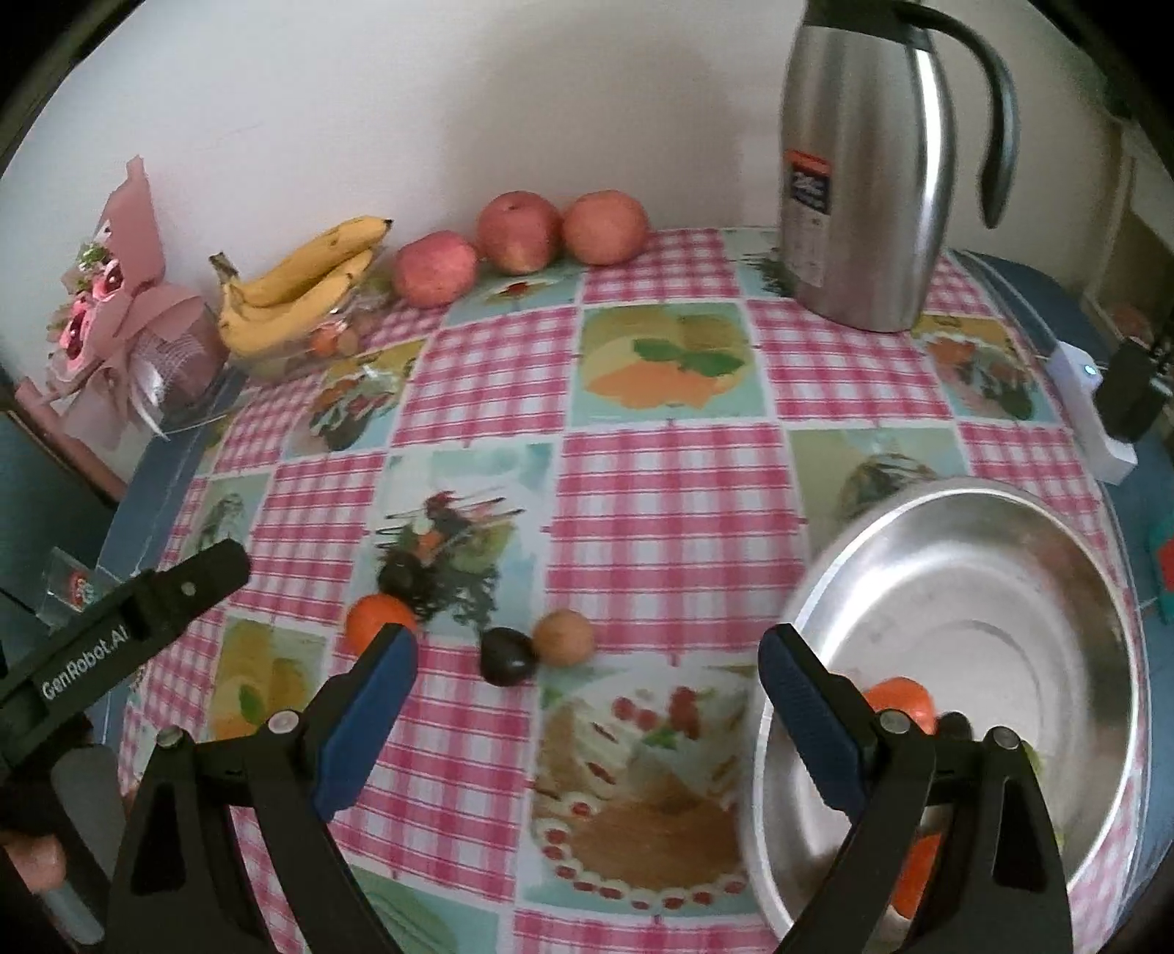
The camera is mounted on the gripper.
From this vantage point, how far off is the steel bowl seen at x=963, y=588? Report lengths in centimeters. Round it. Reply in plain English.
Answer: The steel bowl seen at x=963, y=588 has a depth from the camera of 16 cm.
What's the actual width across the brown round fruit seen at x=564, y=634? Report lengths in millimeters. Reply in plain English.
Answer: The width of the brown round fruit seen at x=564, y=634 is 25 mm.
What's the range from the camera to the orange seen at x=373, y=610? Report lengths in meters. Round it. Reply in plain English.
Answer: Relative to the camera, the orange seen at x=373, y=610 sits at a depth of 0.19 m.
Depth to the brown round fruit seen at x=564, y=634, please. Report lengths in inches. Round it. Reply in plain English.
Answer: Along the camera's viewing axis, the brown round fruit seen at x=564, y=634 is 7 in out.
